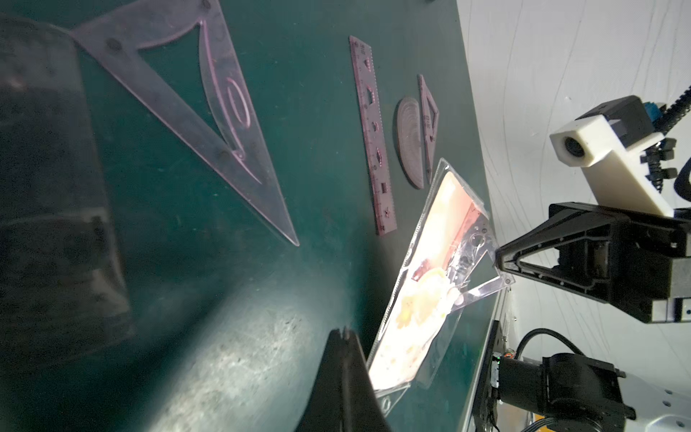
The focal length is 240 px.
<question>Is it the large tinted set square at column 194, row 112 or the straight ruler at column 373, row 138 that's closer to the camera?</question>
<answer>the large tinted set square</answer>
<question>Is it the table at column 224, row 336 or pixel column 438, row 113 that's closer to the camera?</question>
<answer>the table at column 224, row 336</answer>
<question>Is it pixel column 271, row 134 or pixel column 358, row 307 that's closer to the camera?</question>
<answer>pixel column 271, row 134</answer>
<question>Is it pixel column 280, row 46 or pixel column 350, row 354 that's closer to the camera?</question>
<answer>pixel column 350, row 354</answer>
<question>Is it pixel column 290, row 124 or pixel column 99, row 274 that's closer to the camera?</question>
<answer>pixel column 99, row 274</answer>
